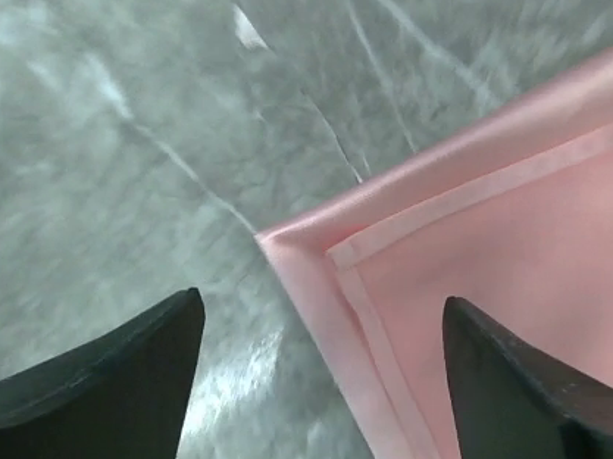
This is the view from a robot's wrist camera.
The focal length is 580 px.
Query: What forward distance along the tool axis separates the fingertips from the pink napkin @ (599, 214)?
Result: about 5.8 cm
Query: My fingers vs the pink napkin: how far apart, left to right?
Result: 9.7 cm to the right
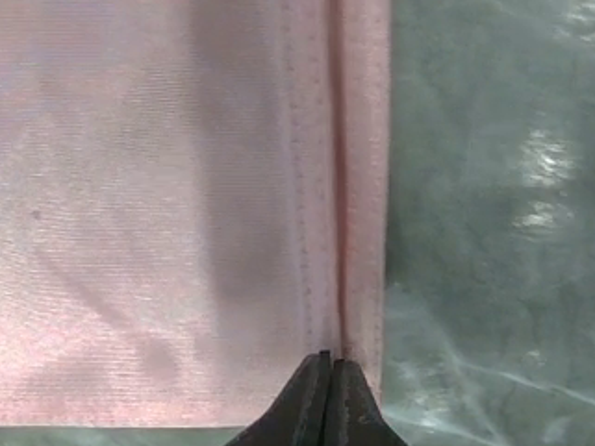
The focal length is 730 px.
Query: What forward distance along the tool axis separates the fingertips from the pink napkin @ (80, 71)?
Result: about 2.3 cm
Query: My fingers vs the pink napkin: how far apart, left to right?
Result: 4.2 cm to the left
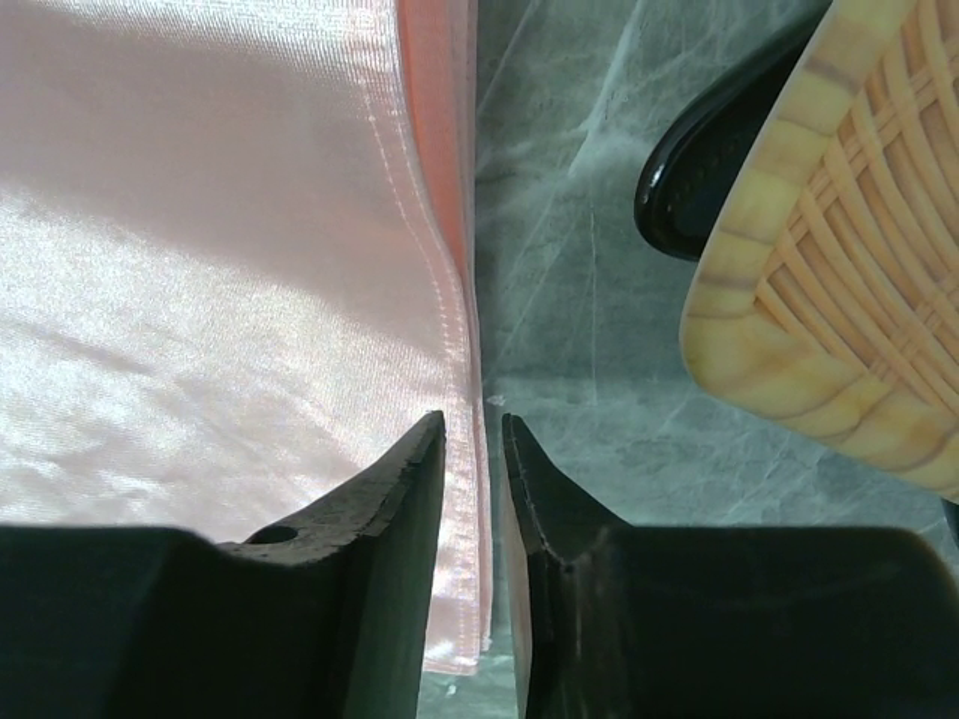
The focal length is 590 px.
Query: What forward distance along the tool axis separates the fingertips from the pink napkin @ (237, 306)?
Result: about 3.2 cm
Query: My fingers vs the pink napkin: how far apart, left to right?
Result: 6.5 cm to the left
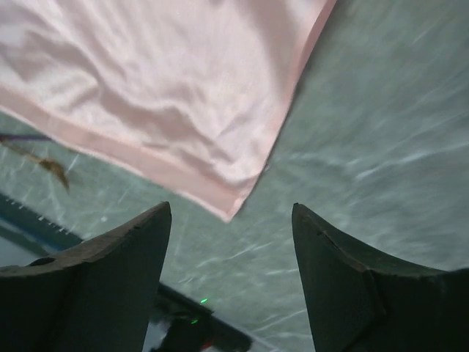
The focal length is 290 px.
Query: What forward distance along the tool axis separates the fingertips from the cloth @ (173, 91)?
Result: about 15.7 cm
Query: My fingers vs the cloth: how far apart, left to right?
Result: 6.0 cm to the left
